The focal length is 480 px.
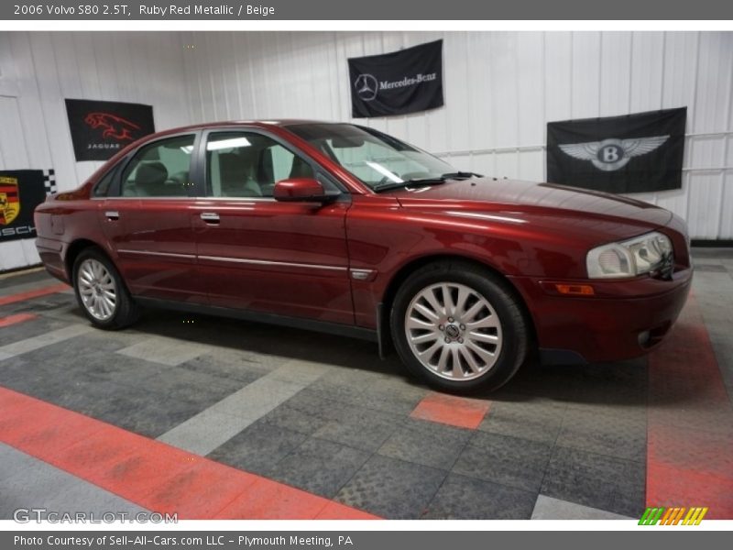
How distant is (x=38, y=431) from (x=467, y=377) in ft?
6.64

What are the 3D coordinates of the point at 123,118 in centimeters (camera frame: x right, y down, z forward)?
(-401, -257, 795)

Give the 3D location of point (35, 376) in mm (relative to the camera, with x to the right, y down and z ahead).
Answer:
(-1990, 608, 2900)

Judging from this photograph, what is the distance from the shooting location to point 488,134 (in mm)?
6723

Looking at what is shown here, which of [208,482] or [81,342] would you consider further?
[81,342]

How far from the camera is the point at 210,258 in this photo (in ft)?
9.49

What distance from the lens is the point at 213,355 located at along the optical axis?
10.1 feet

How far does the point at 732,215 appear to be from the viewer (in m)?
5.74

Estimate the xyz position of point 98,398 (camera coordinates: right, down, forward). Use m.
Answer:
(-1.41, 0.65, 2.55)

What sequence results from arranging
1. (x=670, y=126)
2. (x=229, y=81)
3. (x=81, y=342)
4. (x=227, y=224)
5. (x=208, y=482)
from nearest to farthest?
(x=208, y=482) < (x=227, y=224) < (x=81, y=342) < (x=670, y=126) < (x=229, y=81)

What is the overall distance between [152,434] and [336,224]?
1.28 metres

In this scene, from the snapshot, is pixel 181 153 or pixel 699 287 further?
pixel 699 287

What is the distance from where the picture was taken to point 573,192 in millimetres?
2488

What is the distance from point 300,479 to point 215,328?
2051 millimetres

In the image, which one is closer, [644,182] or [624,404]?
[624,404]

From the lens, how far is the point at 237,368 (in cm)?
282

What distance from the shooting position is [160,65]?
8.66 metres

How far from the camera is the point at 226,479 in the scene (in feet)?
5.86

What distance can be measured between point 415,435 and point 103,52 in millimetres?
8241

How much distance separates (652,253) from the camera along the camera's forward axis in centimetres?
204

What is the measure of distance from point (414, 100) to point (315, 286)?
5390mm

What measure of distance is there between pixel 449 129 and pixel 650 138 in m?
2.55

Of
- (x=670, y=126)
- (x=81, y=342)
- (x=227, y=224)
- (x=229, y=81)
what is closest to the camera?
(x=227, y=224)
